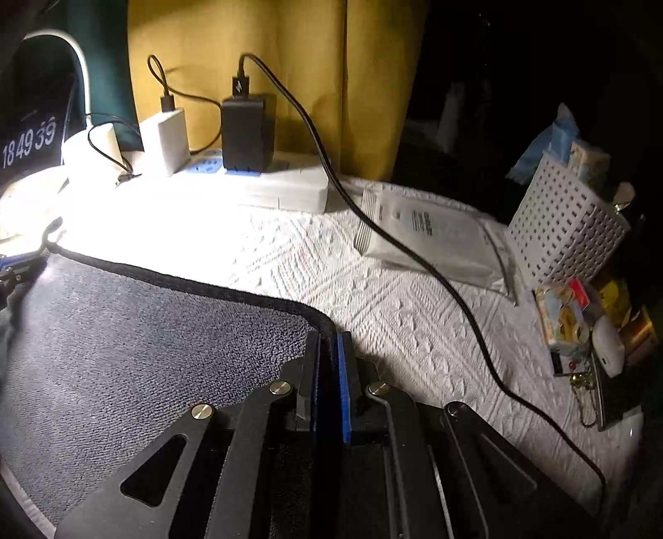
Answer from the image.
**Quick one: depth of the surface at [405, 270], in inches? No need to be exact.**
7 in

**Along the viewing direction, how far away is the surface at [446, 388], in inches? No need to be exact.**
5 in

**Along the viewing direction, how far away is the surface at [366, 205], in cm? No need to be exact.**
22 cm

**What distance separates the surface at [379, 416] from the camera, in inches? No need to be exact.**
3 in

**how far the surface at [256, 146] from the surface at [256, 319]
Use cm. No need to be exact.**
14 cm

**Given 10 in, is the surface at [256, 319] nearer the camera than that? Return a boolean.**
True

